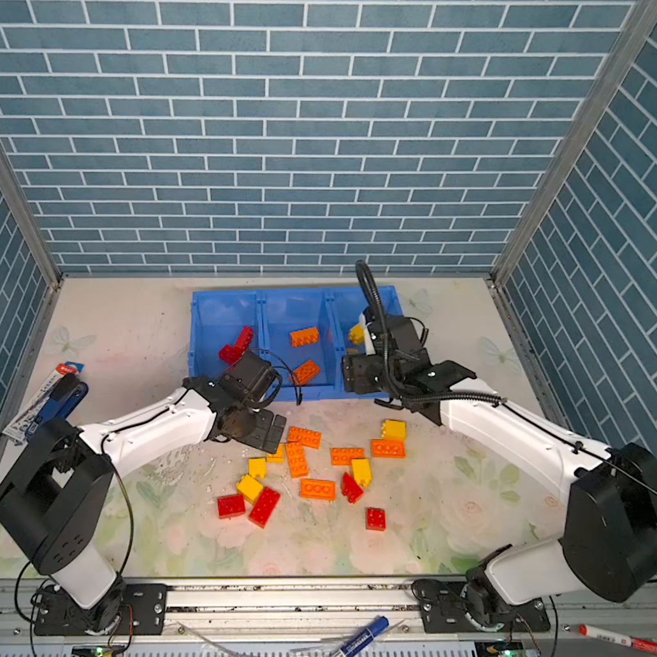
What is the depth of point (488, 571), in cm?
65.1
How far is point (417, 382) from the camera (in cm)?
64.1
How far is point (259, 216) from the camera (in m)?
1.14
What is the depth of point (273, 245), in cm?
121.9
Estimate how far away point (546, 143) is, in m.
0.99
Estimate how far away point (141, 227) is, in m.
1.16
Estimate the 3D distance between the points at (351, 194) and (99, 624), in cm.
94.7
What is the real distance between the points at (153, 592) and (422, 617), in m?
0.44
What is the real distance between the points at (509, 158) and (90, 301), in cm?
104.3
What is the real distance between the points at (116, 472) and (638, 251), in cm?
93.2
